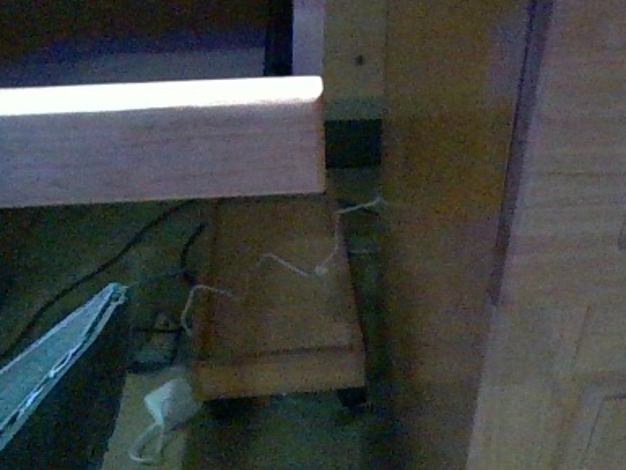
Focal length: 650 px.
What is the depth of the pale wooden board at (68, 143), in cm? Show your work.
Actual span ≈ 4.6 cm
Edge pixels: (66, 86), (71, 203)
Apparent span = √((71 − 66)² + (203 − 86)²) = 117 px
Depth = focal length × actual span / apparent span = 650 × 4.6 / 117 = 25.6 cm
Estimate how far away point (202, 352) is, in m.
1.01
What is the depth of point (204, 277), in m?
1.16
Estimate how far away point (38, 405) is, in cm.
7.4
